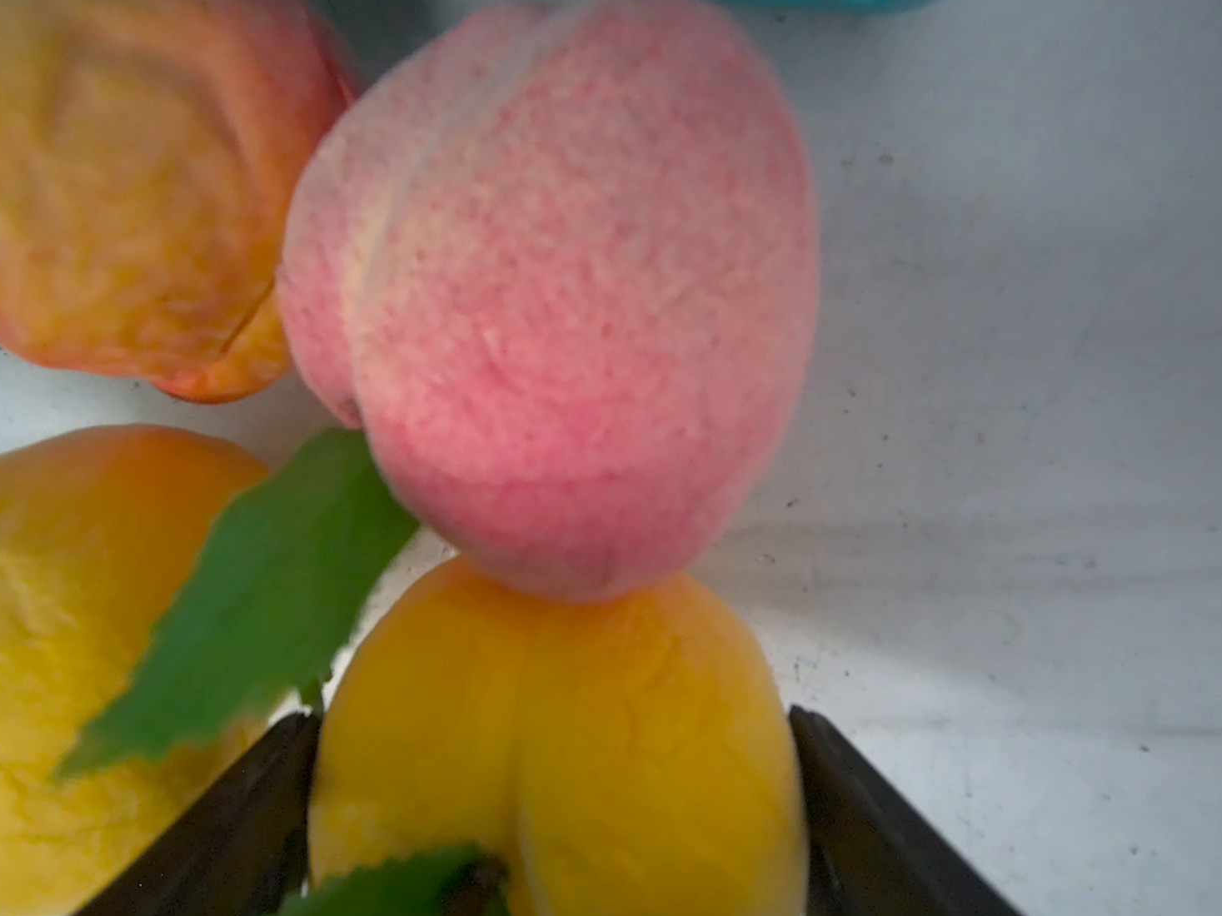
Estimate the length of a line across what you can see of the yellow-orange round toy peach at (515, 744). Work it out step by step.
Actual size ~ 6.5 cm
Opposite edges: (323, 730), (796, 765)
Apparent size = sqrt((796 - 323)**2 + (765 - 730)**2) = 474 px
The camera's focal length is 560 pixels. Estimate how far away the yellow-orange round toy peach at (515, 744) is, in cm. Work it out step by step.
Depth = focal length * actual size / apparent size = 560 * 6.5 / 474 = 7.7 cm
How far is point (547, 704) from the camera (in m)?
0.07
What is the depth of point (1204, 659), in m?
0.11
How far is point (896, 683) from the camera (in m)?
0.12
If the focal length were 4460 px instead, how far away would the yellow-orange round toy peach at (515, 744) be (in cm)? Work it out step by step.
Depth = focal length * actual size / apparent size = 4460 * 6.5 / 474 = 61.2 cm
